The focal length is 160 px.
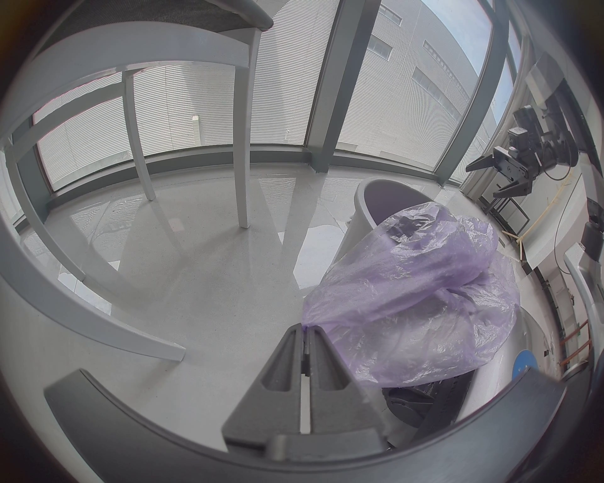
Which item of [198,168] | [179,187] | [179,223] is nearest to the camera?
[179,223]

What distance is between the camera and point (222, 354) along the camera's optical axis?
0.228 m

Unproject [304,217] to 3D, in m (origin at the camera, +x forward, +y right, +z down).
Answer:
(0.480, 0.011, -0.072)

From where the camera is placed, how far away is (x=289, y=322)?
11.46 inches

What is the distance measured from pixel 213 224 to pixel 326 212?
339 millimetres

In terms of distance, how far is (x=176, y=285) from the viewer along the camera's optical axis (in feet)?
0.916

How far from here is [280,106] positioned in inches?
21.64

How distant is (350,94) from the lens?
0.443m

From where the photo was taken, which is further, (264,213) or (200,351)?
(264,213)

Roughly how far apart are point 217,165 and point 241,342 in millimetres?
652

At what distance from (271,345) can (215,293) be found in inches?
5.73

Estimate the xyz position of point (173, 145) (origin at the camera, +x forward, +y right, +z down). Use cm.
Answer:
(50.7, -53.0, -40.1)

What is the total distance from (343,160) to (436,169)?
119.0 cm

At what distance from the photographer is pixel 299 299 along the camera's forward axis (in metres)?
0.324

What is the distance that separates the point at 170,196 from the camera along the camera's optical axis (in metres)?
0.436

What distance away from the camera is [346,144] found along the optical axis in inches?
30.32

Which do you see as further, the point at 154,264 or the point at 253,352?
the point at 154,264

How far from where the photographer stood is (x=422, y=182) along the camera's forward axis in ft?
3.418

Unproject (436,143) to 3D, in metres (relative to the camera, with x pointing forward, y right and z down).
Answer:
(0.942, 1.082, -0.794)

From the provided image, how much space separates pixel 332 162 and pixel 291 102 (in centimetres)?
33.7

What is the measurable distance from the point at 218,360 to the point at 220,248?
237 millimetres

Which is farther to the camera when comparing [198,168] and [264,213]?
[198,168]

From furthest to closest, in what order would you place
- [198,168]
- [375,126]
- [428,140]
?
[428,140] > [375,126] > [198,168]
